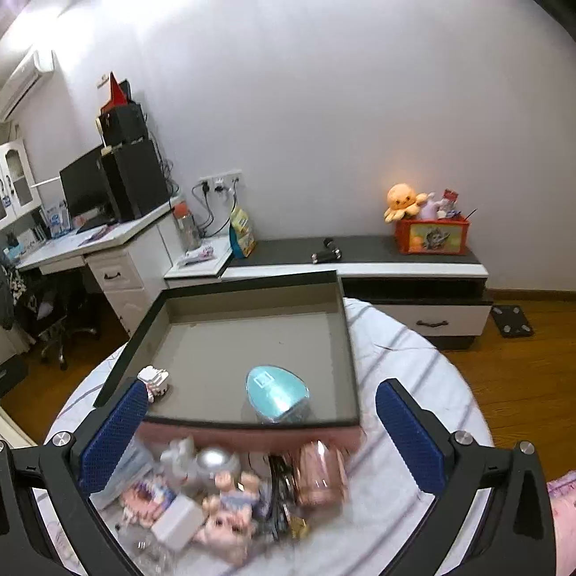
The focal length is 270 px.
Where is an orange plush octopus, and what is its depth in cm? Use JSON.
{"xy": [400, 202], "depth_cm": 97.5}
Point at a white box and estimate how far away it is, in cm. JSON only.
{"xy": [179, 523], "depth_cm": 16.2}
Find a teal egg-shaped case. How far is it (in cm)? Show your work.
Location: (276, 392)
Edges: (247, 394), (310, 393)
Apparent size = sqrt((310 - 247)**2 + (394 - 393)**2) = 63 px
Real size ~ 6.1 cm
Distance = focal length * real size / apparent size = 270 * 6.1 / 63 = 26.1 cm
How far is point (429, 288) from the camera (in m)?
0.98
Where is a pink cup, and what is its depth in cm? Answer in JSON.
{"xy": [321, 472], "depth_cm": 18.3}
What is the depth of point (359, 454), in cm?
21.7
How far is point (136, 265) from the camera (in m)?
1.10
